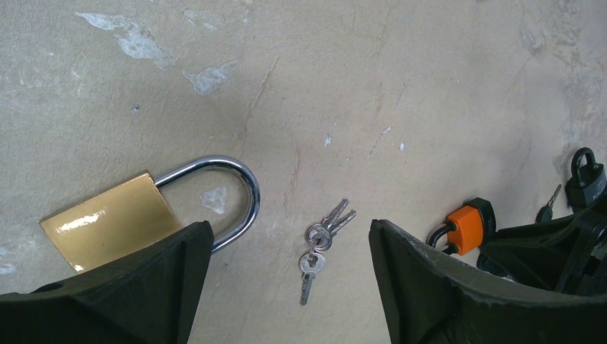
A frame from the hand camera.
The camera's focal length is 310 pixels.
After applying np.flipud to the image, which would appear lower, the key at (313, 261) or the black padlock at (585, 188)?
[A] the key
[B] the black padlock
[B] the black padlock
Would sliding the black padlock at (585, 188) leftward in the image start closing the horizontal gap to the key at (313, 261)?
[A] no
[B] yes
[B] yes
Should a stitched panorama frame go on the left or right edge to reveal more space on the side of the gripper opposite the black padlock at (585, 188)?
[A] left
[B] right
[A] left
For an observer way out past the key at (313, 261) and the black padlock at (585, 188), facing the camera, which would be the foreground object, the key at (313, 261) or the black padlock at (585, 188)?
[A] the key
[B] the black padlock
[B] the black padlock
